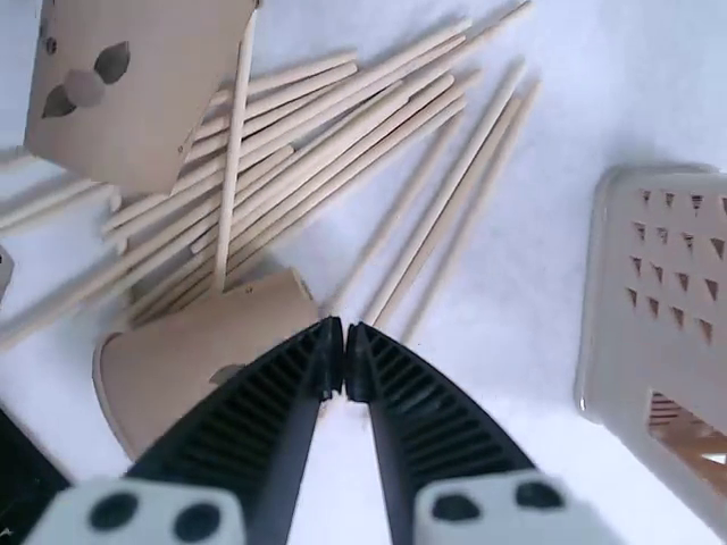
Range to the spot at (699,102)? 270 mm
What's the camera's distance to the spot at (718,481)? 190 mm
Depth estimate for the spot at (334,506), please. 283 mm
Find the depth of the spot at (177,120). 179 mm
Along the viewing direction, how far away is the spot at (634,190)? 230 mm
If I'm looking through this camera, how far away is the spot at (604,220)? 252 mm
Distance, the spot at (699,102) to the spot at (718,481)? 189 mm
In three-dimensional space, how far apart are the spot at (177,120) and the spot at (604,220)? 199 mm
